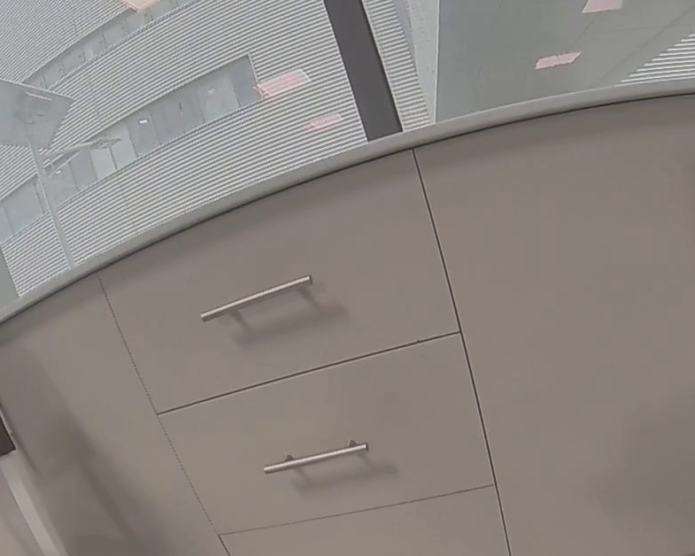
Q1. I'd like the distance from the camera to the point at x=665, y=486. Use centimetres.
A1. 51cm

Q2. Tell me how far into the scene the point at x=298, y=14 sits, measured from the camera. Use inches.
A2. 40in

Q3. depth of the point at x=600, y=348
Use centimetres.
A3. 51cm

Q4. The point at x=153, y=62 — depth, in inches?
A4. 43in

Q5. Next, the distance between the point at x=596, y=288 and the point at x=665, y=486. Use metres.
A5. 0.31m

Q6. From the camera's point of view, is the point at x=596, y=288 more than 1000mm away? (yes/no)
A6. no

